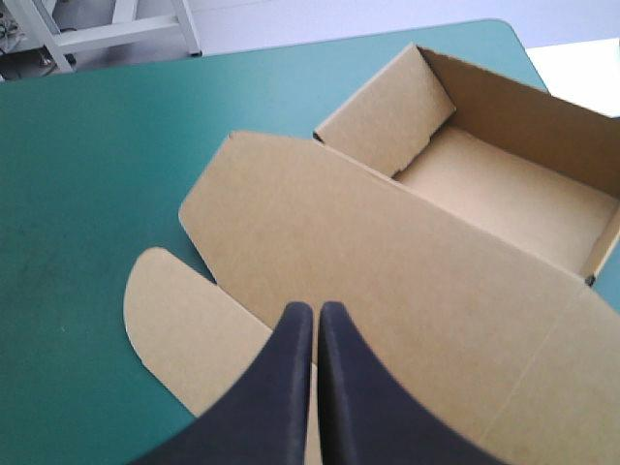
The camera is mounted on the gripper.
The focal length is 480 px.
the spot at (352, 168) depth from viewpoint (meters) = 0.43
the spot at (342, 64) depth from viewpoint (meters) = 0.72
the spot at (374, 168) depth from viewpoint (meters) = 0.54
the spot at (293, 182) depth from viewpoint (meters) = 0.47
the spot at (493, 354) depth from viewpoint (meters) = 0.35
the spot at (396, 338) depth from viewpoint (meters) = 0.38
